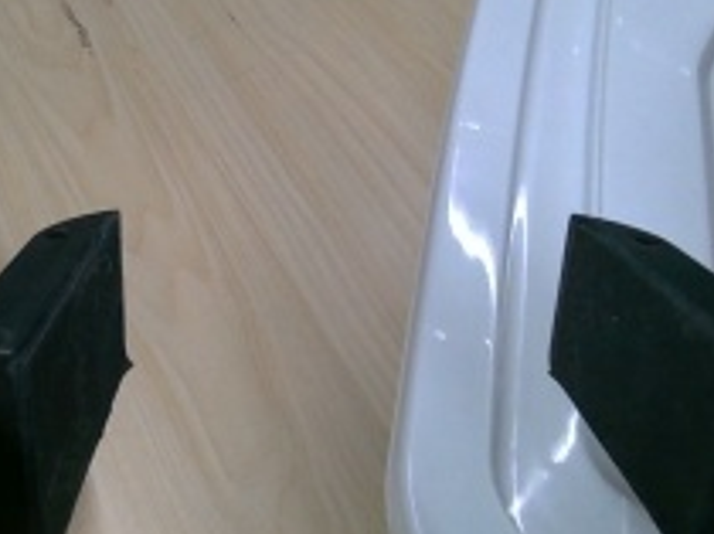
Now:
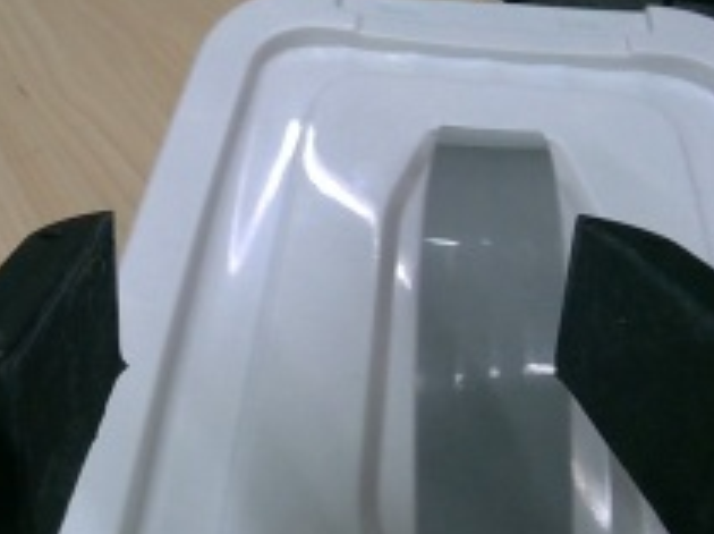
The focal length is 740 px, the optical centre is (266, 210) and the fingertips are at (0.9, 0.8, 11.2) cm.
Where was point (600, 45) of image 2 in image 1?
out of view
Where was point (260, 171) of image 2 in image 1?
[561, 42]
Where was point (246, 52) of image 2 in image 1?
out of view
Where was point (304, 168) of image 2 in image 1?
[602, 41]
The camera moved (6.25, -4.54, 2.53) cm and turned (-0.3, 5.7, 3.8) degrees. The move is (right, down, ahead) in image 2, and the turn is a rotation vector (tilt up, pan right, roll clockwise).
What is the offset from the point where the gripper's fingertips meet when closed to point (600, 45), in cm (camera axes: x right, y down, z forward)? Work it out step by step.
In image 1: out of view, so can't triangulate
Depth ≈ 21.0 cm
Right of the camera = (x − centre x) × depth / focal length = (600 − 266) × 21.0 / 740 = 9.5 cm
Down from the camera = (y − centre y) × depth / focal length = (45 − 210) × 21.0 / 740 = -4.7 cm
Offset = (right, down, depth) − fingertips = (9.5, -4.7, 21.0) − (0.9, 0.8, 11.2) = (8.6, -5.5, 9.8) cm
Is that point where the fingertips would close? no
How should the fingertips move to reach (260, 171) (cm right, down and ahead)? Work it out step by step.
In image 1: (561, 42)
Lens distortion: small
With the camera's turn undone = (561, 42) rotated by (0.3, -5.7, -3.8) degrees = (468, 27)
Disparity in x = 468 − 260 = 208 px
Pixels from centre = 468 − 266 = 202 px
Depth = (focal length × move right − pixels from centre × move ahead) / disparity = (740 × 6.25 − 202 × 2.53) / 208 = (4625 − 511.06) / 208 = 4113.94 / 208 = 19.8 cm
Right of the camera = (x − centre x) × depth / focal length = (260 − 266) × 19.8 / 740 = -0.2 cm
Down from the camera = (y − centre y) × depth / focal length = (171 − 210) × 19.8 / 740 = -1.0 cm
Offset = (right, down, depth) − fingertips = (-0.2, -1.0, 19.8) − (0.9, 0.8, 11.2) = (-1.1, -1.8, 8.6) cm
Is that point where the fingertips would close? no
